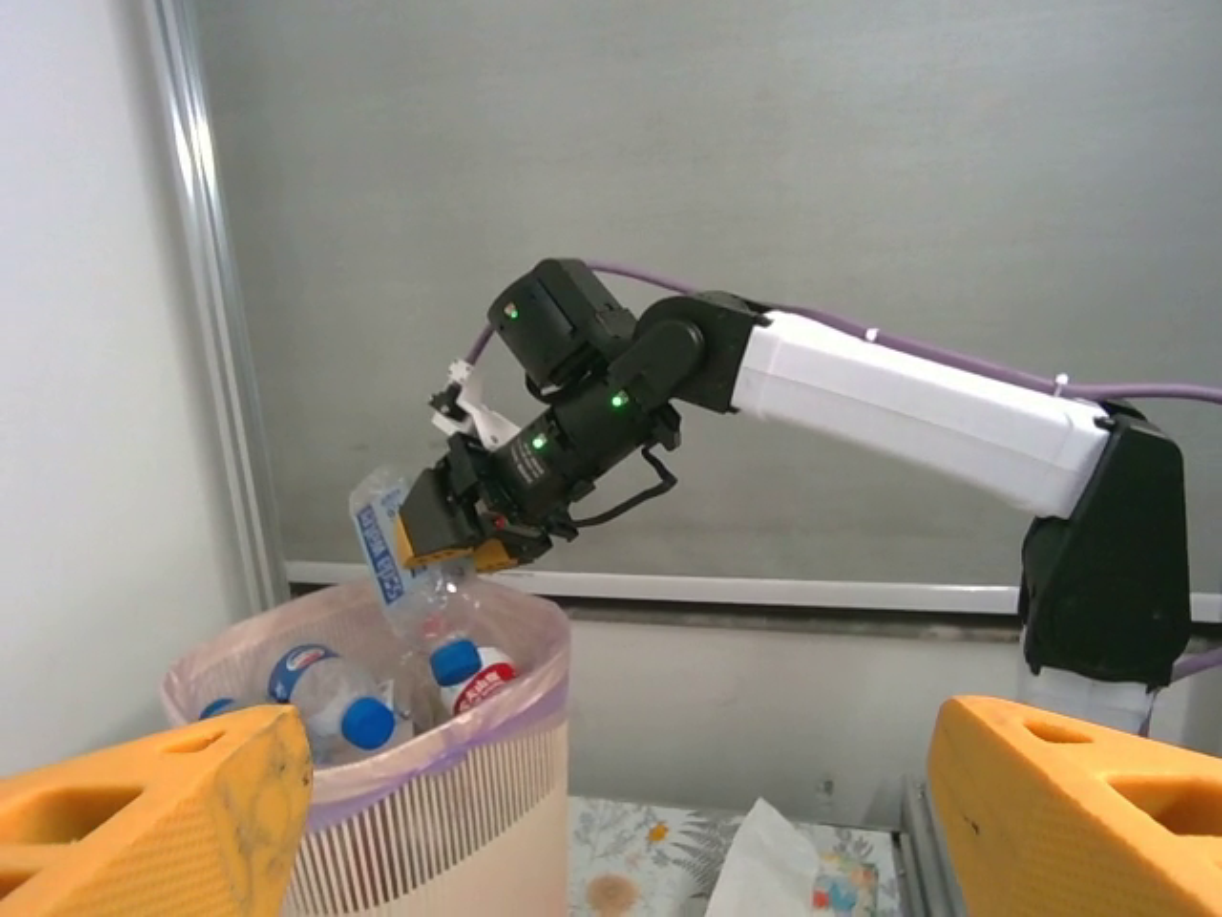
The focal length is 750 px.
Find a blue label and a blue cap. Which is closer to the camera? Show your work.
Blue label: at (291, 667), depth ≈ 53.7 cm
Blue cap: at (367, 726), depth ≈ 48.5 cm
Comparison: 48.5 < 53.7
Closer to the camera: blue cap
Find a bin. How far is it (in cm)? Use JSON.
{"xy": [443, 826], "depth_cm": 44.7}
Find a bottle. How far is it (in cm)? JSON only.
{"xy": [333, 692], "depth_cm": 50.5}
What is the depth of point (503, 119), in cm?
75.5
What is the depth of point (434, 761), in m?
0.430
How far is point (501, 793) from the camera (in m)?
0.474
